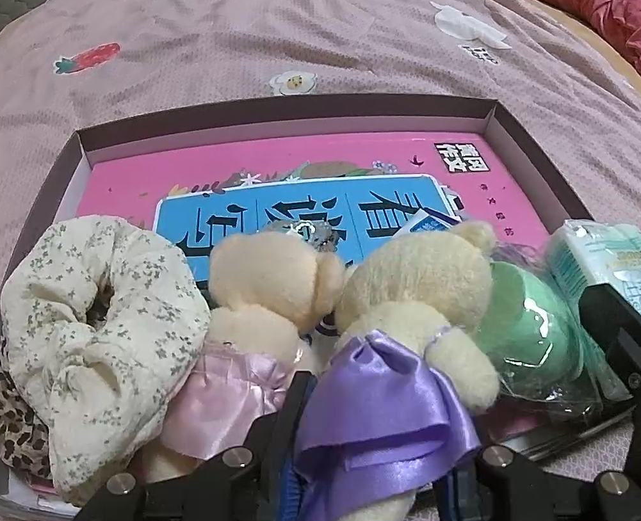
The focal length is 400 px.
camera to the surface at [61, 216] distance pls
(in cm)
19.8 centimetres
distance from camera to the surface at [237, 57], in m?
0.305 metres
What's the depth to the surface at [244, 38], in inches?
12.4 inches
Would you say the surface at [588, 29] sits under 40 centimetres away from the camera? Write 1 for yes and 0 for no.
0
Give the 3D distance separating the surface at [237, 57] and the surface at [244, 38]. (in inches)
1.2 inches
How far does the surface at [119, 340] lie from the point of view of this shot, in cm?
9.2 centimetres
